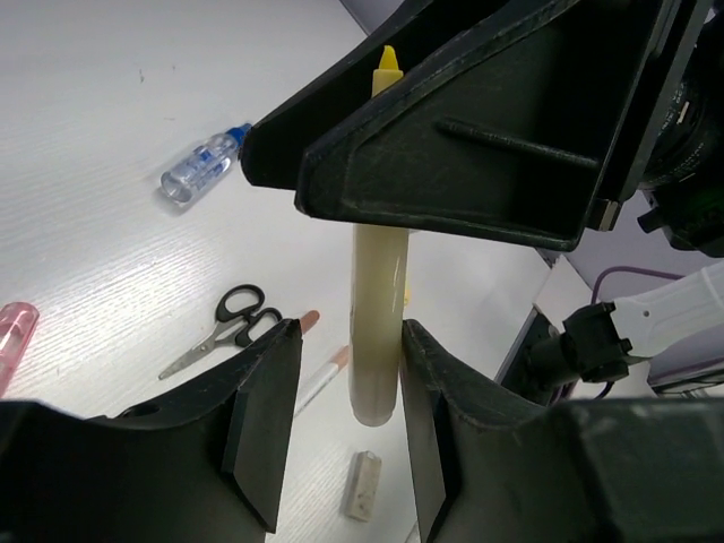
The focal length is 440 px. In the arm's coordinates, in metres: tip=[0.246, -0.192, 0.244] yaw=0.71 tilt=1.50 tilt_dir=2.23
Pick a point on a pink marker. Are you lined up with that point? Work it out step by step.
Pink marker: pixel (18, 316)
Going straight down, the gripper lands at: (347, 326)
Gap right in the image ≈ -0.120 m
Gap up in the image ≈ 0.071 m
Image right, in the arm's axes = (cos(yaw), sin(yaw)) = (cos(0.71), sin(0.71)) = (0.758, 0.652)
Image up, in the arm's axes = (-sin(yaw), cos(yaw)) = (-0.652, 0.758)
Move = gap right * image right + gap up * image up = -0.120 * (0.758, 0.652) + 0.071 * (-0.652, 0.758) = (-0.137, -0.024) m
Target = tip + move = (0.246, -0.192) + (-0.137, -0.024) = (0.109, -0.216) m
Length of the move = sqrt((-0.137)^2 + (-0.024)^2) = 0.139 m
Lined up (within 0.02 m)? 0.139 >= 0.02, so no
